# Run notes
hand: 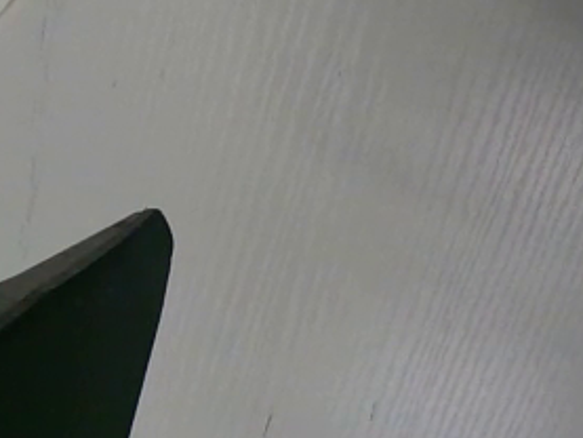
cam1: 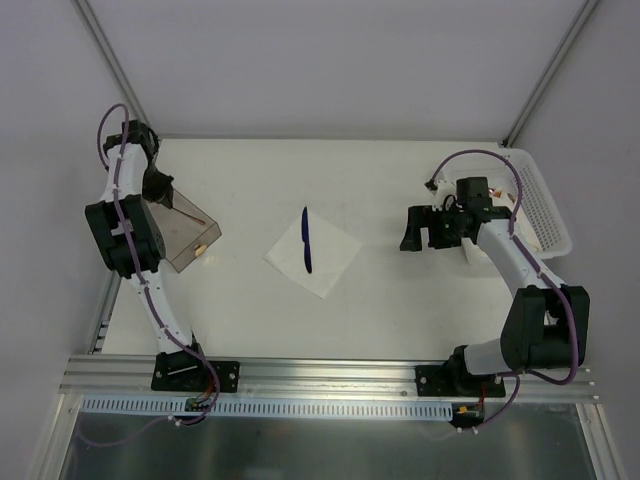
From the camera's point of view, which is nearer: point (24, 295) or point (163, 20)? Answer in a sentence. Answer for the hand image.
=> Comparing point (24, 295) with point (163, 20), the nearer to the camera is point (24, 295).
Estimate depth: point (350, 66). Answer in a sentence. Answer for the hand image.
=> Looking through the camera, point (350, 66) is about 25.1 cm away.
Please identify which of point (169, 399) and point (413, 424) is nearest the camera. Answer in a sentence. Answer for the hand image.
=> Between point (169, 399) and point (413, 424), the one closer to the camera is point (413, 424).
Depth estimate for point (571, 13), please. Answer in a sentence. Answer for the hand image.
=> The distance from the camera to point (571, 13) is 21.1 cm.
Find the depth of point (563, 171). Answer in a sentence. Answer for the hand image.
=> The distance from the camera to point (563, 171) is 22.9 cm.
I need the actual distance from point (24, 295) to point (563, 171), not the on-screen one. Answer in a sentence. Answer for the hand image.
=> Going straight from point (24, 295) to point (563, 171) covers 16.5 cm.
